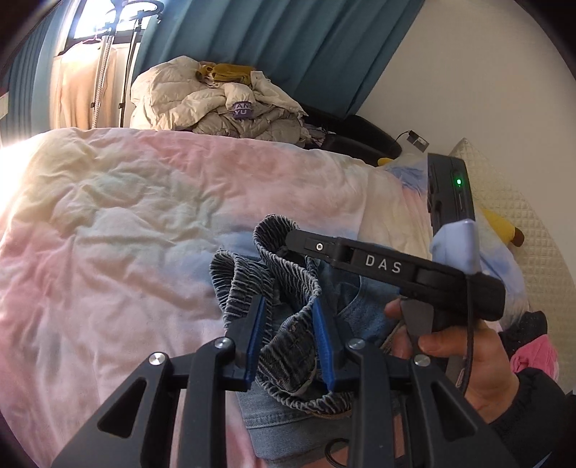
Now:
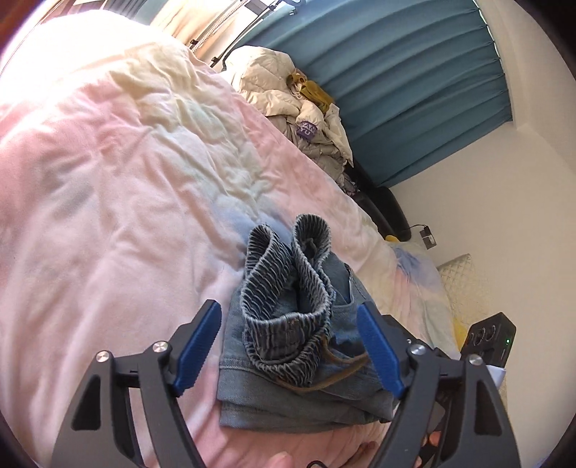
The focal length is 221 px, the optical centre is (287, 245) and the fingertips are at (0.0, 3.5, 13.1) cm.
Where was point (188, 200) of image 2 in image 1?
[137, 282]
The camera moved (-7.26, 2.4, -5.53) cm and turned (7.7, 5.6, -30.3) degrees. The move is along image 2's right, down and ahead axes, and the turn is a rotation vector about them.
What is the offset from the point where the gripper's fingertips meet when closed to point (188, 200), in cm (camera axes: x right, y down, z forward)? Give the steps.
Match in image 1: (137, 282)
Lens distortion: too large to triangulate
Depth ≈ 23.7 cm
Right of the camera ≈ -11.7 cm
Down from the camera ≈ -5.3 cm
Offset = (right, down, depth) − fingertips = (-11.7, -5.3, 23.7) − (0.0, 3.5, 13.1) = (-11.7, -8.8, 10.6) cm
Between the fingers? no
